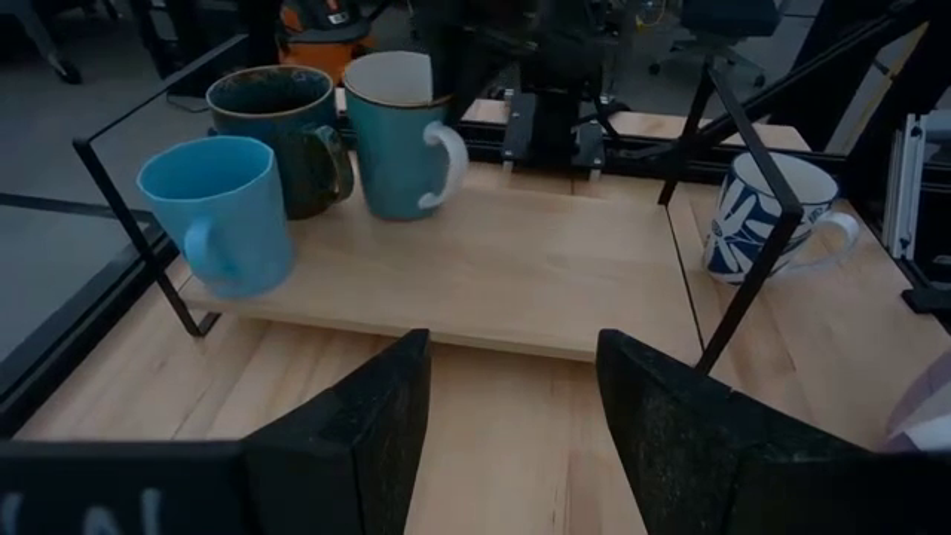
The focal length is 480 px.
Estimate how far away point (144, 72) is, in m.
2.927
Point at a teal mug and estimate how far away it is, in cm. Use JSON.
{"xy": [394, 135], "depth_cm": 37.0}
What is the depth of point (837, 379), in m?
0.387
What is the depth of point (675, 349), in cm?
35.0
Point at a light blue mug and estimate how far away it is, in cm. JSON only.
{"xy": [225, 216], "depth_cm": 31.3}
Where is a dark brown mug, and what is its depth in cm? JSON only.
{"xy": [284, 125], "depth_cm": 35.9}
